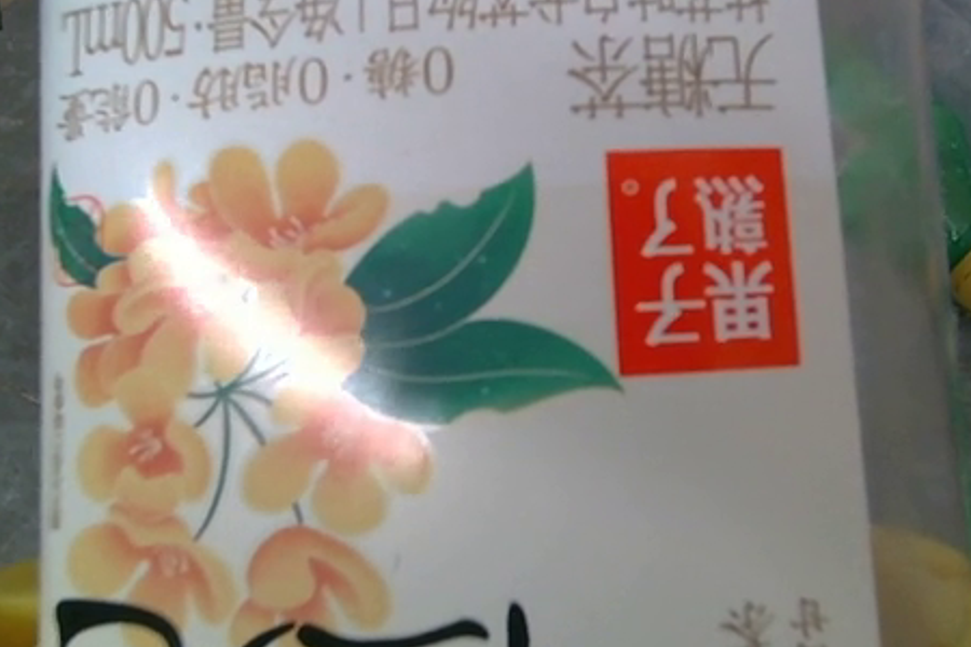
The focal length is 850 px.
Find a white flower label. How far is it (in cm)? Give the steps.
Location: (471, 384)
Edge pixels: (46, 338), (849, 338)
Size in the image = 849 − 46 = 803 px
Real size ≈ 5.4 cm
Depth = focal length × real size / size in the image = 850 × 5.4 / 803 = 5.7 cm
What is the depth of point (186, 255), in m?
0.055
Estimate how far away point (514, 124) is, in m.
0.053
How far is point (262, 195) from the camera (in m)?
0.054
